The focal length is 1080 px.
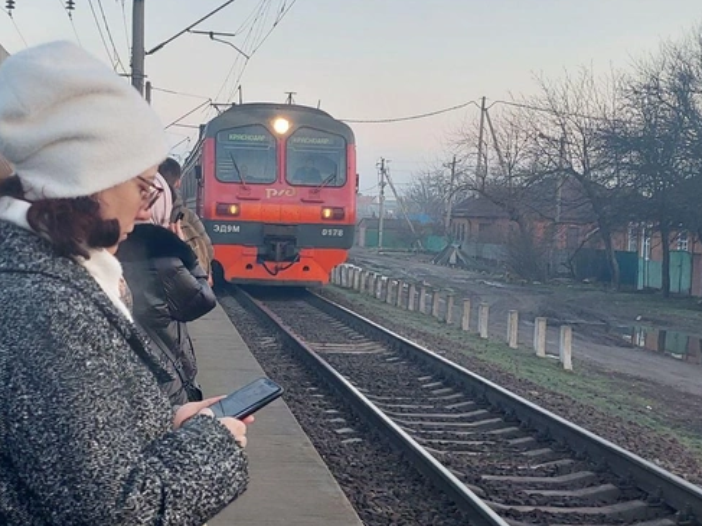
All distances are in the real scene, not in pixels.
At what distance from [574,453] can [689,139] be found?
2514cm

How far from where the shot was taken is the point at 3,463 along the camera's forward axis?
1.67 m

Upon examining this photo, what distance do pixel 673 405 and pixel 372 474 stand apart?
6.62m

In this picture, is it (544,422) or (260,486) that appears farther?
(544,422)

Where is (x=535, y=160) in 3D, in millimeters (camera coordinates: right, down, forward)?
(6889, -3825, 40716)

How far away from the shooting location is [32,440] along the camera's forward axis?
1.61 m

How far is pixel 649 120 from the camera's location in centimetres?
3312

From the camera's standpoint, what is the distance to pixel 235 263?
2040cm

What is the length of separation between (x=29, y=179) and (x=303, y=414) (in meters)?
8.49

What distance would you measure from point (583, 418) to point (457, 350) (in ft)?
18.4

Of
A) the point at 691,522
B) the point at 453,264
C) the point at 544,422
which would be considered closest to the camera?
the point at 691,522

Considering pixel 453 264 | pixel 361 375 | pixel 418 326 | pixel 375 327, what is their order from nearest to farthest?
pixel 361 375, pixel 375 327, pixel 418 326, pixel 453 264

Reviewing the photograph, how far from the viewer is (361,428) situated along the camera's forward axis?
9.52 meters

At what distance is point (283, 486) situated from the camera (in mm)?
6688

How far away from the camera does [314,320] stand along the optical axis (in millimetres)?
18949

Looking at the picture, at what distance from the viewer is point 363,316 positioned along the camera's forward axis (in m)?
20.4

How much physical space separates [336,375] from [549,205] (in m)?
32.3

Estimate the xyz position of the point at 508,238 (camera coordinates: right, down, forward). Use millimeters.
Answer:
(6207, -967, 43001)

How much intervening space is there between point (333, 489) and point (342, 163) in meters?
14.7

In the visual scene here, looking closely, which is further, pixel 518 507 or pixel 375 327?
pixel 375 327

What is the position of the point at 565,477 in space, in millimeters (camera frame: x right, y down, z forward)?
(1539, 1541, 7793)

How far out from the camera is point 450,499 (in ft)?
22.9
